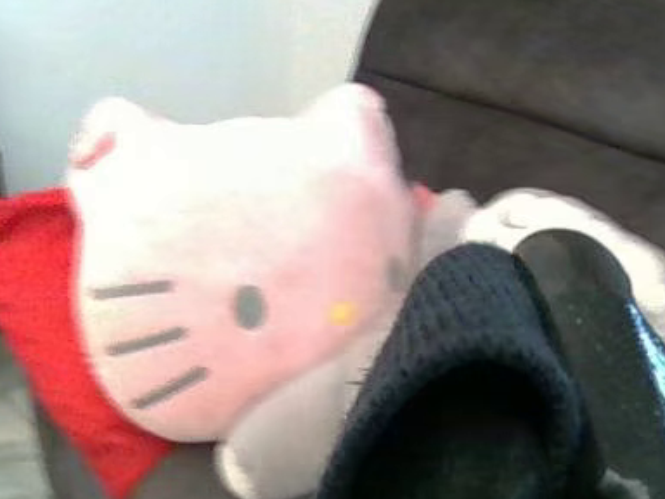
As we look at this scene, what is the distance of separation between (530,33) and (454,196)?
305 millimetres

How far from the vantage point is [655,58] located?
84.2 centimetres

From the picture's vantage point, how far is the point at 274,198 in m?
0.675

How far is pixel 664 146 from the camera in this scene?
825mm

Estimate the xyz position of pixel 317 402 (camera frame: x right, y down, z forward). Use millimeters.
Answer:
(-12, 134, 615)

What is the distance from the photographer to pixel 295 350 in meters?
0.645

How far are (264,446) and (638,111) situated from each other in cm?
59.9

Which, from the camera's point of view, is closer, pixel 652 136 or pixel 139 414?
pixel 139 414

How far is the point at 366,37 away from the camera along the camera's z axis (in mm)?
1158

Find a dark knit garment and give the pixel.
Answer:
(466, 309)

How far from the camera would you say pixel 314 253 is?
674 millimetres

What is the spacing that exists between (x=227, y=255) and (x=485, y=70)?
0.520 meters

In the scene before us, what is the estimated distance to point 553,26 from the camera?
92.3 cm

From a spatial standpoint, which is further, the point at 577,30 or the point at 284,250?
the point at 577,30

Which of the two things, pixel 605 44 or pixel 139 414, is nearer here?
pixel 139 414

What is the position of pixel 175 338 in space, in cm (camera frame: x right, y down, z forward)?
(-13.4, 7.7, 61.9)

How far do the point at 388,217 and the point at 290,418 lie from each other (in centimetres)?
24.7

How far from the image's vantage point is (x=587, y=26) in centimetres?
89.6
